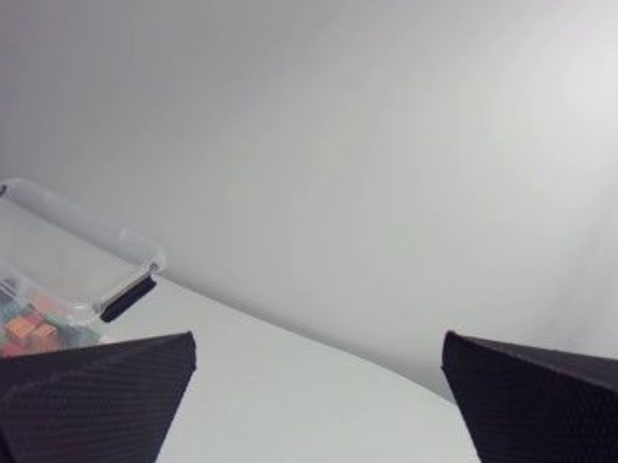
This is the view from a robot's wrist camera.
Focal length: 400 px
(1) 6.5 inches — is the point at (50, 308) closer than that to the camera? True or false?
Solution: False.
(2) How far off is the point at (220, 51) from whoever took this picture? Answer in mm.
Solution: The point at (220, 51) appears at a camera distance of 643 millimetres.
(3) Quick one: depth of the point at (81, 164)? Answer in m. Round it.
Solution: The point at (81, 164) is at a depth of 0.73 metres.
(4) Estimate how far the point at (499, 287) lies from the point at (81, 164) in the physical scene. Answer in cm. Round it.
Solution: Measured point to point, the point at (81, 164) and the point at (499, 287) are 87 centimetres apart.
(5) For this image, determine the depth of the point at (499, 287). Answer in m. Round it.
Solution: The point at (499, 287) is at a depth of 0.70 metres.
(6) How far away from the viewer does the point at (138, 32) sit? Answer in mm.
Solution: Measured from the camera, the point at (138, 32) is 645 millimetres away.
